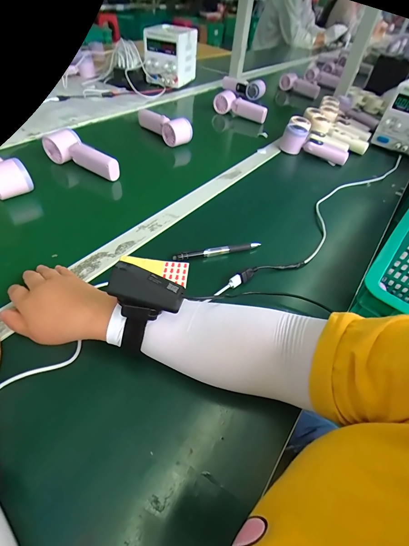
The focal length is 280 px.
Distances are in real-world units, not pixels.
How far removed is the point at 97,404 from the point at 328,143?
73.7 centimetres

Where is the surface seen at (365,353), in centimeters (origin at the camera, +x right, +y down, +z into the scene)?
(11.9, 5.9, 20.8)

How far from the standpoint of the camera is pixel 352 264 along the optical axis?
476 millimetres

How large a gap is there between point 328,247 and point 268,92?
1191 millimetres

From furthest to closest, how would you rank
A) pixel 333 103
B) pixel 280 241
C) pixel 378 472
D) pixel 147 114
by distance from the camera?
pixel 333 103, pixel 147 114, pixel 280 241, pixel 378 472

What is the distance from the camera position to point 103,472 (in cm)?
26.7

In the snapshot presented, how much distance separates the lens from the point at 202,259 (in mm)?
427

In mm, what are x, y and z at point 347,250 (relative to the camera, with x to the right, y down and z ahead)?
(253, -39, 495)

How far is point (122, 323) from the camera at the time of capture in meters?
0.28

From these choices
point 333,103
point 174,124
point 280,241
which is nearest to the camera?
point 280,241

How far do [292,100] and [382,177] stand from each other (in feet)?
2.53

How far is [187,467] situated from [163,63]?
1.16 metres

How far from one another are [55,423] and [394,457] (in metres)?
0.28

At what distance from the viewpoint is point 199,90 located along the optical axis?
41.66 inches

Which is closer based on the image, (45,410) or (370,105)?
(45,410)

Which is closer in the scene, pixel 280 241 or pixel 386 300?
pixel 386 300

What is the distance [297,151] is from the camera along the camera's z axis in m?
0.74

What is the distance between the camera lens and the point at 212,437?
0.871 ft

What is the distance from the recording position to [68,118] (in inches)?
28.57

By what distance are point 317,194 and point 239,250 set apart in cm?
31.4

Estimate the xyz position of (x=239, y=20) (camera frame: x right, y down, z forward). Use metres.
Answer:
(0.139, -1.011, 1.126)

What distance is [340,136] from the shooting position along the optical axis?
73.7 cm
